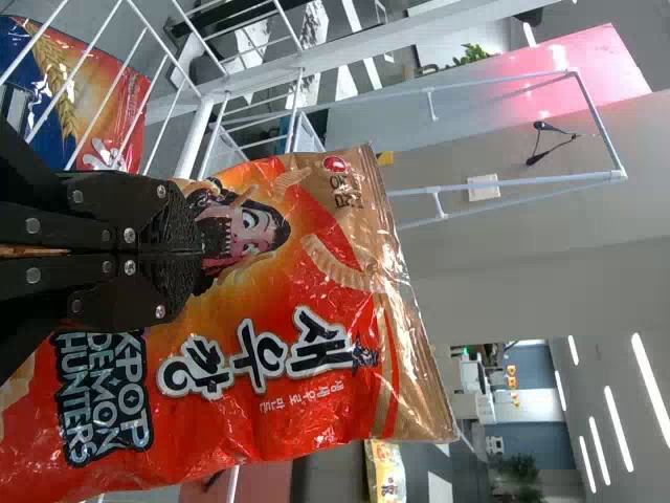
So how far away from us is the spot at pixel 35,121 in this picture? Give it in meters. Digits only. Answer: 0.26
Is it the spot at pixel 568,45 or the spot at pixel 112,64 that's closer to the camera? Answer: spot at pixel 112,64
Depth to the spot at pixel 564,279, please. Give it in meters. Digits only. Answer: 1.52
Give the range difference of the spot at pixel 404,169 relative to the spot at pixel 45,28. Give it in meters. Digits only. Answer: 1.62
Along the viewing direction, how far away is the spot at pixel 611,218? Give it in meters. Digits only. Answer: 1.38
